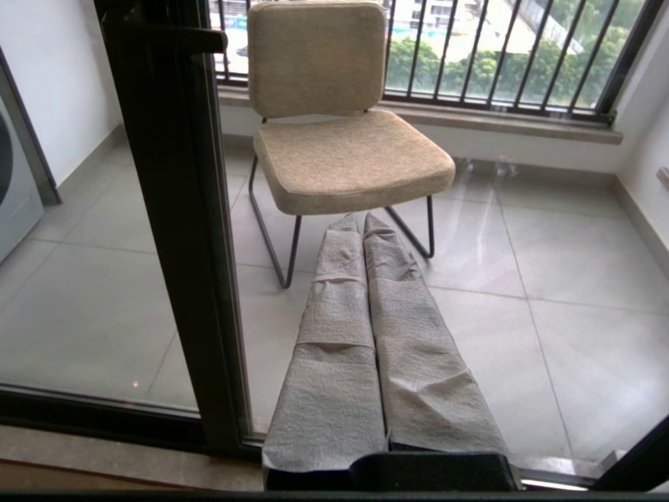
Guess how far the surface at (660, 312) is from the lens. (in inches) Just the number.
62

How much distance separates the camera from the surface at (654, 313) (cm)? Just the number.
157

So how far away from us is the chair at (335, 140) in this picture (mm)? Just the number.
1625

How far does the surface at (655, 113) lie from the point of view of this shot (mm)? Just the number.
1872

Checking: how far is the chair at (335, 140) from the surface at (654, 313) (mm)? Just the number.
1256

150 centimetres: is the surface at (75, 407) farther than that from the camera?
no

